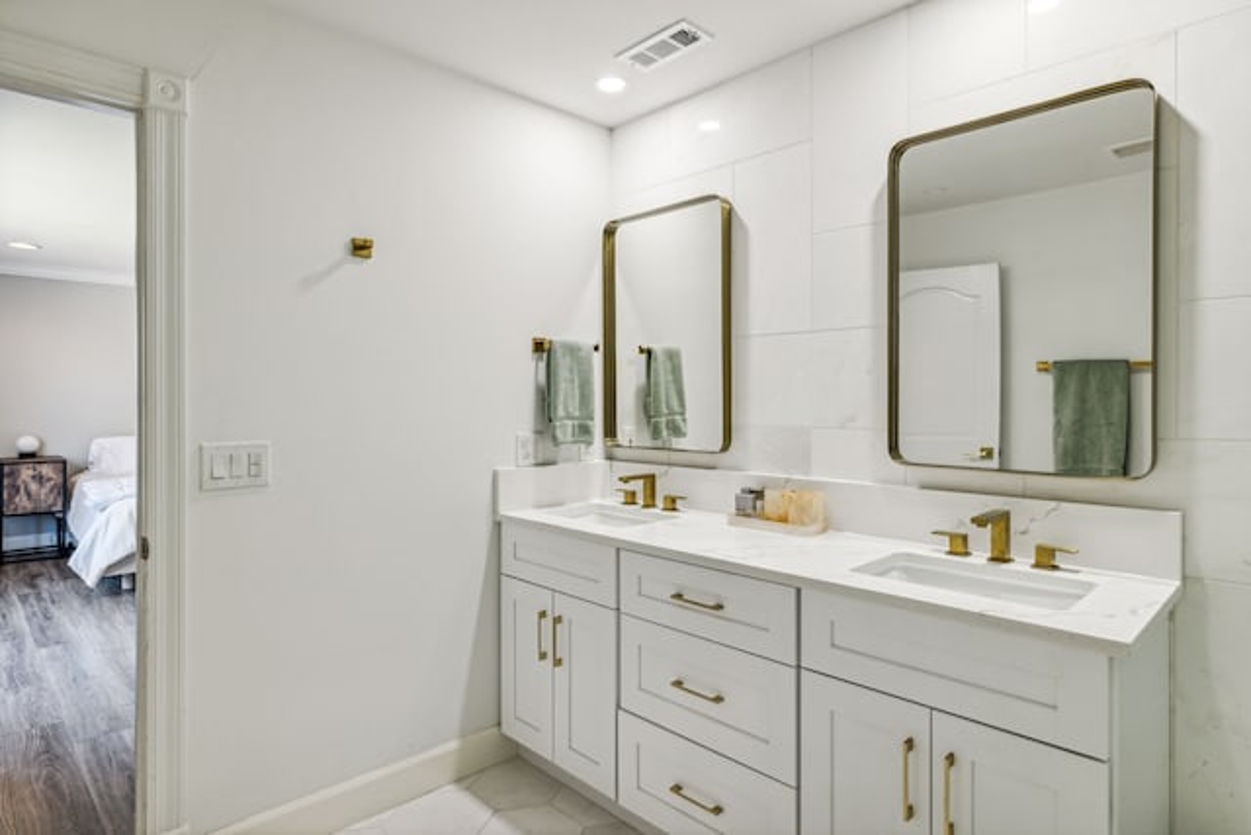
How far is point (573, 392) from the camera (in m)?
2.66
